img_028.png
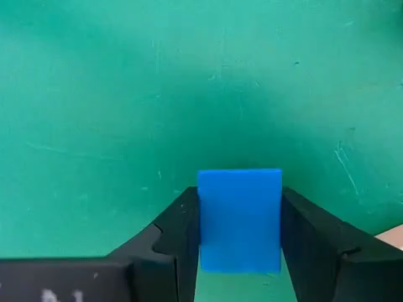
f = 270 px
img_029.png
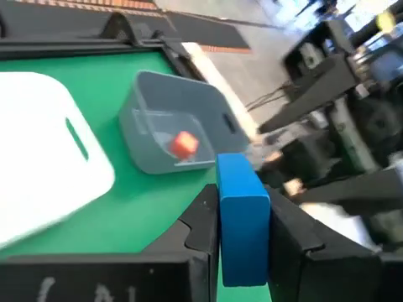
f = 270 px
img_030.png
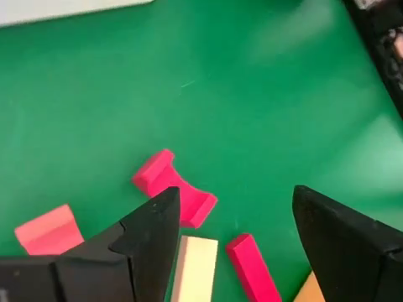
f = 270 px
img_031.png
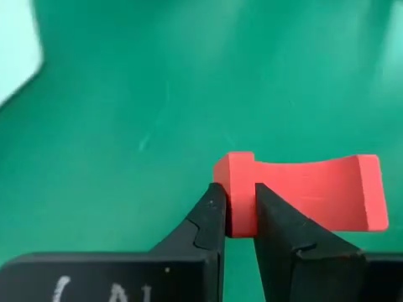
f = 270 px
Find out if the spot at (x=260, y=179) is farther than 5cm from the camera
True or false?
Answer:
true
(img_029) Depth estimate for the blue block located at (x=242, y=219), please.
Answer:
7.5cm
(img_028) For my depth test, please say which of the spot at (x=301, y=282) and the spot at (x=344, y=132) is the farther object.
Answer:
the spot at (x=344, y=132)
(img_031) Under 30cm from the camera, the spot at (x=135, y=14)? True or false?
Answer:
true
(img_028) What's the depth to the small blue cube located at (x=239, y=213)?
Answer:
9.3cm
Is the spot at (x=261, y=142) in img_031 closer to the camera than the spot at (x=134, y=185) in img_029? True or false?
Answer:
true
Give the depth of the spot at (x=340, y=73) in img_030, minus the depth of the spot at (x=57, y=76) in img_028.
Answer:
27.3cm
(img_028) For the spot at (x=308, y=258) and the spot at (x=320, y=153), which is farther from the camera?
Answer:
the spot at (x=320, y=153)
